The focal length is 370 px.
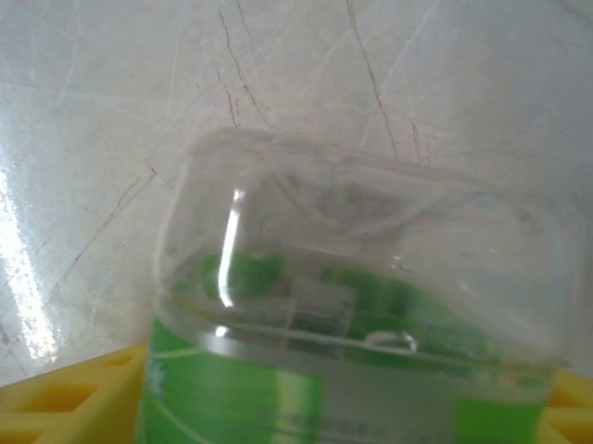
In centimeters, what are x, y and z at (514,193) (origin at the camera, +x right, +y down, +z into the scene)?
(6.1, -0.8, 9.8)

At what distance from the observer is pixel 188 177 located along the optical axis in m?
0.091

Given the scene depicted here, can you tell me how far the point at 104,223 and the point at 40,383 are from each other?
0.123 feet

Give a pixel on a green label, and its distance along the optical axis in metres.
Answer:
(352, 304), 0.092 metres

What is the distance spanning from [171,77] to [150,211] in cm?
3.3

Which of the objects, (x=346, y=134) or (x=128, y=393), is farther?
(x=346, y=134)

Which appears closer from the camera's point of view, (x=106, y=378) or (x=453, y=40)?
(x=106, y=378)

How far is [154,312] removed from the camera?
0.093m

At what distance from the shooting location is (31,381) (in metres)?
0.070

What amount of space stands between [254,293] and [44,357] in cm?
5.8

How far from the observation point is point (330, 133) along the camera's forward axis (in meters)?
0.093

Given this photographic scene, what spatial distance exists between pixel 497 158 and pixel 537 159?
0.012 meters

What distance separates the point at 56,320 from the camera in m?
0.093

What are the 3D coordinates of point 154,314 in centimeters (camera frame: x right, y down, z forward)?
(-3.5, 2.3, 9.3)

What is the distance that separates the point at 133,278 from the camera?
0.305ft

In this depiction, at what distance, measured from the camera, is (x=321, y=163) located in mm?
91

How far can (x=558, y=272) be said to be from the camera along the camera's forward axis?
10.2 centimetres
